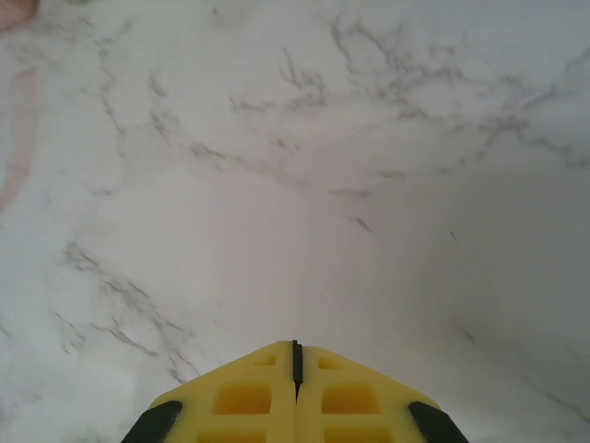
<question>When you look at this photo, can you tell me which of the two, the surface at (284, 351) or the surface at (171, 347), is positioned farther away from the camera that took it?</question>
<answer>surface at (171, 347)</answer>
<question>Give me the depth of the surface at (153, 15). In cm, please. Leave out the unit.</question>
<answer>20.0</answer>
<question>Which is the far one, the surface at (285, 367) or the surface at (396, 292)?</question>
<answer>surface at (396, 292)</answer>
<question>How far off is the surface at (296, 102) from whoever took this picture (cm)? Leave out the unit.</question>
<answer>15.6</answer>
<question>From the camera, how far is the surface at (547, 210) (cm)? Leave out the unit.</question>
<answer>11.5</answer>
